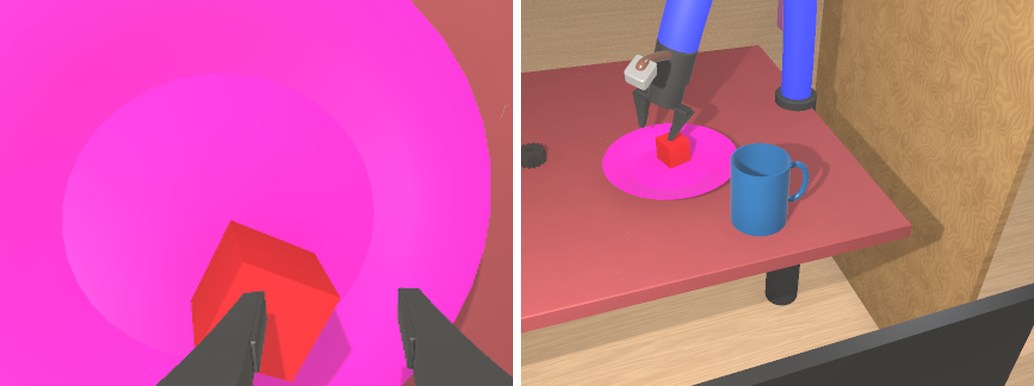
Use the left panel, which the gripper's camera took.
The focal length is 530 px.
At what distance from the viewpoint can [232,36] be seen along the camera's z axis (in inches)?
8.26

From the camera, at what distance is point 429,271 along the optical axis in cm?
24.8

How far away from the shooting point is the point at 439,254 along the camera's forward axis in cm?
24.5

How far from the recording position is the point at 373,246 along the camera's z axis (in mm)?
252

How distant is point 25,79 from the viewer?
200mm

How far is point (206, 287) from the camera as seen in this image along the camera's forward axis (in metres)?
0.231

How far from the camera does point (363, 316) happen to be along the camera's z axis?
0.851 feet
